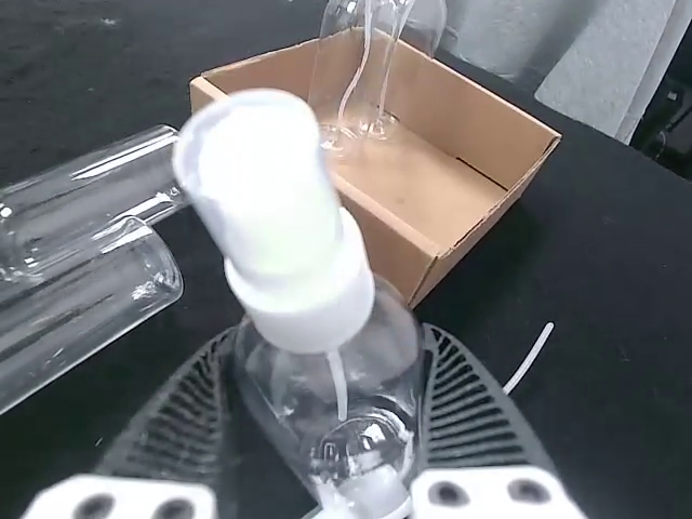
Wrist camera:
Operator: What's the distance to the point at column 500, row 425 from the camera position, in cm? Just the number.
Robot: 9.2
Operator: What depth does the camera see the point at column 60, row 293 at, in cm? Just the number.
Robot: 18.7
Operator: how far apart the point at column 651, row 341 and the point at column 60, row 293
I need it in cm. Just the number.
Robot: 28.0
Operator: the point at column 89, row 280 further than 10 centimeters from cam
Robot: yep
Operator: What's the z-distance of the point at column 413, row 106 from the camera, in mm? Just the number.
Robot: 324
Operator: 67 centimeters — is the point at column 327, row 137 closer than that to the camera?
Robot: yep
